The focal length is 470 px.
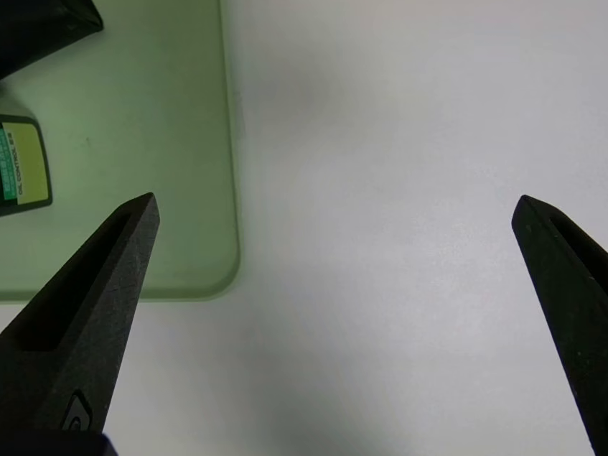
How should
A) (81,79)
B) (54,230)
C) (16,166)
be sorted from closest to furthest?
(16,166), (81,79), (54,230)

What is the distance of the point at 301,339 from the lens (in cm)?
33.7

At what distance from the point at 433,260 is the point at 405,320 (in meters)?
0.047

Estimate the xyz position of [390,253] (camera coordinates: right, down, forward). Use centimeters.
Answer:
(5.9, 1.8, 32.1)

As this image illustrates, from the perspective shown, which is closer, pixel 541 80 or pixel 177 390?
pixel 541 80

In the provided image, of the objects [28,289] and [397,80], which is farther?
[28,289]

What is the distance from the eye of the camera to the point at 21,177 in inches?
11.72

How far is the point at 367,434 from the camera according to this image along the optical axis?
345 millimetres

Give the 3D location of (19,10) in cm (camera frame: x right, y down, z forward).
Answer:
(-17.0, -13.0, 27.4)

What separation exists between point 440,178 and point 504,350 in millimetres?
129

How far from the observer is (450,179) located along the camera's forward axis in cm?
30.9

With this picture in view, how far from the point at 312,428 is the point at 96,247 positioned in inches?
11.63

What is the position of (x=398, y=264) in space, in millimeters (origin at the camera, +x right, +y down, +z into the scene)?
(65, 25, 321)

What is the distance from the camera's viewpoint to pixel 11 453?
5.4 cm

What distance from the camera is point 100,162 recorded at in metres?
0.326

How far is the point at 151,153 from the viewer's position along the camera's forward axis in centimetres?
32.2

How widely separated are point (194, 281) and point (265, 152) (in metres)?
0.106

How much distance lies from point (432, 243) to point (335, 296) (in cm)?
7.6

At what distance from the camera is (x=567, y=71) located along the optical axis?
0.292 m

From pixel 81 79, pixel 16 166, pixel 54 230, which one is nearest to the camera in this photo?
pixel 16 166

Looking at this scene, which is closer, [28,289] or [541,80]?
[541,80]

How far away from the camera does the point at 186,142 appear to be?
0.318 m

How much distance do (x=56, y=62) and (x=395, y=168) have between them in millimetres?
244
